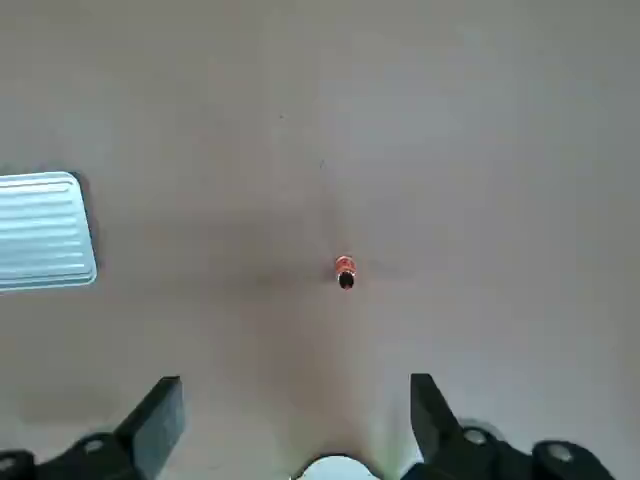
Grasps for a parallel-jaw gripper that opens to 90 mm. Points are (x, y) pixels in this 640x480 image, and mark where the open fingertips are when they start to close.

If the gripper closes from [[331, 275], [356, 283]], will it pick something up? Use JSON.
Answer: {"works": true}

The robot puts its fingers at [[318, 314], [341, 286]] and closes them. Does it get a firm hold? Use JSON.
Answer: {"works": false, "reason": "misses"}

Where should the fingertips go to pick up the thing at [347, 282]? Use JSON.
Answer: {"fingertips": [[332, 276], [358, 274]]}

